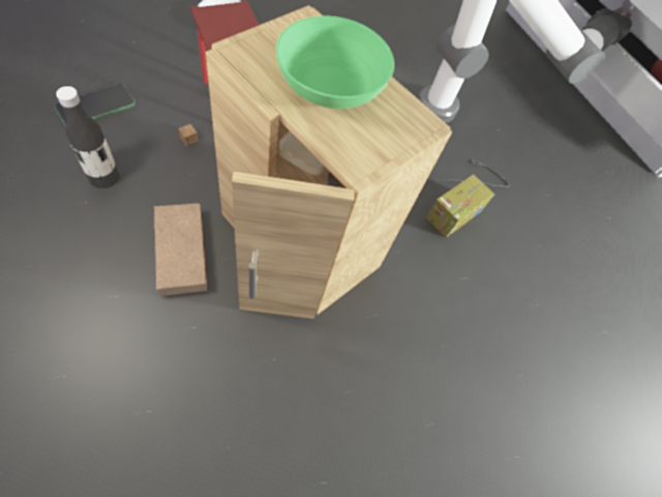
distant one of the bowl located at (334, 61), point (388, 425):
point (388, 425)
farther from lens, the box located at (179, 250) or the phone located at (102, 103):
the phone
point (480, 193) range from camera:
101.7 cm
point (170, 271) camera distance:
86.5 cm
